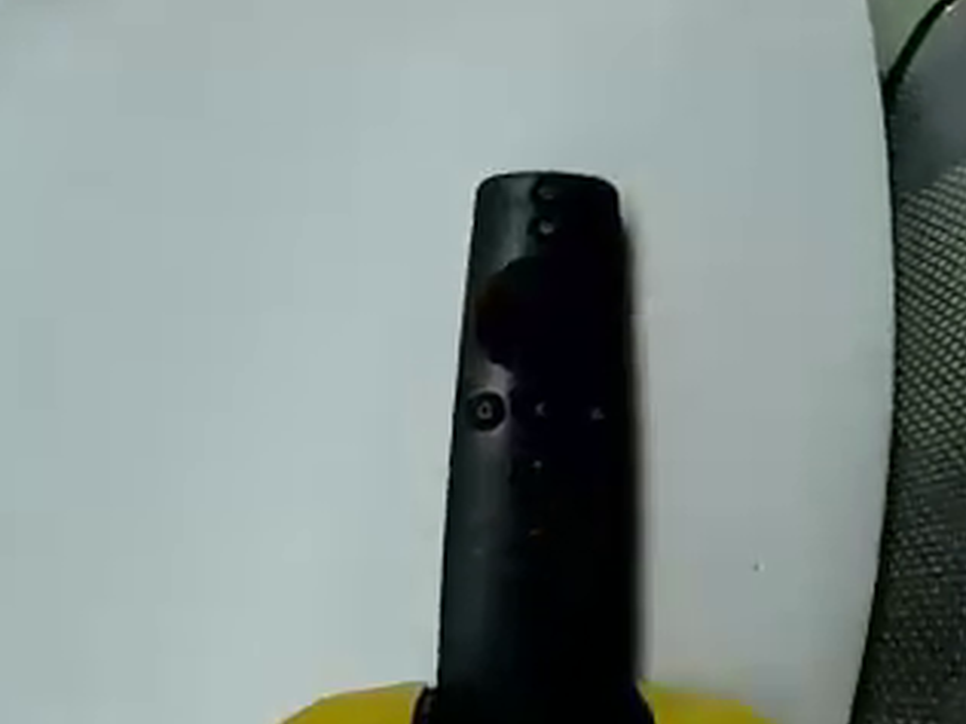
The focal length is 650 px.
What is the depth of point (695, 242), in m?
0.169
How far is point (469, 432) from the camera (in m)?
0.129
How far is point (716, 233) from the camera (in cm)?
17.0
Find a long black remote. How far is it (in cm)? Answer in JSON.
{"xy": [530, 719], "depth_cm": 10.3}
